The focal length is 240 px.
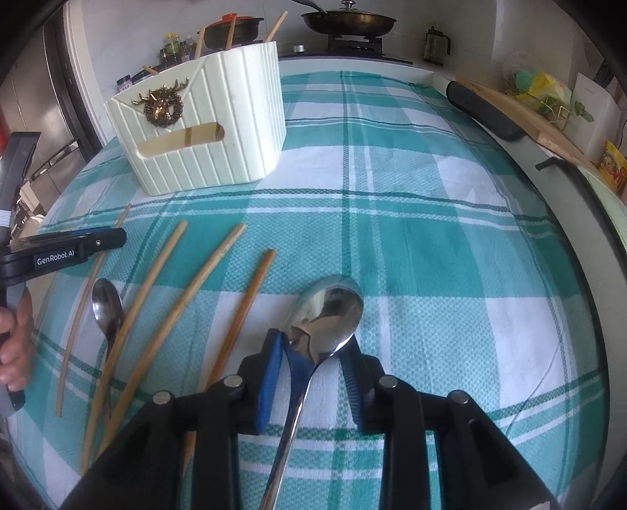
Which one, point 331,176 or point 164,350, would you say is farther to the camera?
point 331,176

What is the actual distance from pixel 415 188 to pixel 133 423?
0.783 feet

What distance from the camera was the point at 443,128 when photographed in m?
0.274

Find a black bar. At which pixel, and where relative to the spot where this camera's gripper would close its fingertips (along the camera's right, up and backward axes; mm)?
(486, 114), offset (284, 290, -116)

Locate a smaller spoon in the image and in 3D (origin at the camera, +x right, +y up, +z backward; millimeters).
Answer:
(107, 309), at (-141, -27, -123)

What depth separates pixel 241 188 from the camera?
0.662 ft

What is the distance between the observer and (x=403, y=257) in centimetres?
15.2

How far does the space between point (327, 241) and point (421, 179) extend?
0.119m

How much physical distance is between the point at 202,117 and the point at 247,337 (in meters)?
0.165

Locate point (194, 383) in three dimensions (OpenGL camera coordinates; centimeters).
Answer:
(-6.4, -6.2, -11.2)

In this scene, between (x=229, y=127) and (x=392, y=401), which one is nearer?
(x=392, y=401)

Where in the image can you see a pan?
(348,21)

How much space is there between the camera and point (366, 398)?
0.232 feet

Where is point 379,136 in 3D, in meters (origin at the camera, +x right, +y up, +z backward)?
(0.083, 0.160, -0.245)

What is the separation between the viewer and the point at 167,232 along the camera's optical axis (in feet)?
0.584

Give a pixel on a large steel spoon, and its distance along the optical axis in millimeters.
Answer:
[327,314], 117 millimeters

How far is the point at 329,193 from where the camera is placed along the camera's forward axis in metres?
0.189

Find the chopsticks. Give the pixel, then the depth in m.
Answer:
(239, 325), 0.131 m

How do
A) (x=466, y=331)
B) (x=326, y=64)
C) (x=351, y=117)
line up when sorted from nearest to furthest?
(x=466, y=331), (x=351, y=117), (x=326, y=64)

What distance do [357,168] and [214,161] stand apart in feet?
0.428

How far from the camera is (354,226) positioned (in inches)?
6.64

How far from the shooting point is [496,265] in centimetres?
14.3
